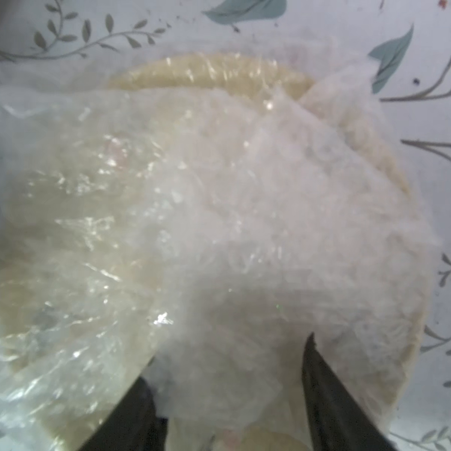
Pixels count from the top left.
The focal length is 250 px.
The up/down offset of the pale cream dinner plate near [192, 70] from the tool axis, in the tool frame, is 9.3 centimetres up.
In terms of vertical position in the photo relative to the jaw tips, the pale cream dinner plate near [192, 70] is further up.
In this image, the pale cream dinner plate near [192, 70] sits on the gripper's left.
